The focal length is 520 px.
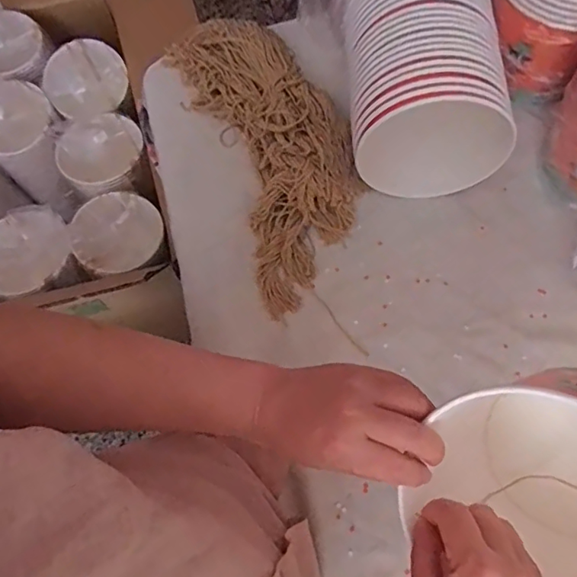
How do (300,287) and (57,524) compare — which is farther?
(300,287)

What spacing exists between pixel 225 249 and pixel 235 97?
0.617ft

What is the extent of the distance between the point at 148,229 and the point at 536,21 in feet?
2.284

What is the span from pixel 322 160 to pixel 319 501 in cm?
36.9

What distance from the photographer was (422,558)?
0.302 metres

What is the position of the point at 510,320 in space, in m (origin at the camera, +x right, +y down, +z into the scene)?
(0.247, 0.036, 0.559)

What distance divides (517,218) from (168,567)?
1.755 ft

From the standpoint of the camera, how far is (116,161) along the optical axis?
1.032 m

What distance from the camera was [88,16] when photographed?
125.3 centimetres

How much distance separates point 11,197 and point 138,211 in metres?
0.323

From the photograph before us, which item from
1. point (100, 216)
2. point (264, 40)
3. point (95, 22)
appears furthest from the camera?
point (95, 22)

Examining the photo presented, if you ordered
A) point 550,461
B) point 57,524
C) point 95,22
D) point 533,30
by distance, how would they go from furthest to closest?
point 95,22
point 533,30
point 550,461
point 57,524

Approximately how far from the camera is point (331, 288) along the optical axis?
58.3cm

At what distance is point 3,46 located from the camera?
3.751 ft

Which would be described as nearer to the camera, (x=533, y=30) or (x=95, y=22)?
(x=533, y=30)

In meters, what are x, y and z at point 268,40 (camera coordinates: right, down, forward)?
(-0.022, -0.296, 0.636)

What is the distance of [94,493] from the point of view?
228 mm

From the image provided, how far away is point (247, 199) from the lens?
622 millimetres

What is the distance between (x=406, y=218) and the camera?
611 millimetres

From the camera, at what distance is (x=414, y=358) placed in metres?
0.547

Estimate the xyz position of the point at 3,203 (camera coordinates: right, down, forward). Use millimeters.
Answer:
(-580, -171, 1108)

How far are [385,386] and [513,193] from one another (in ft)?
1.311
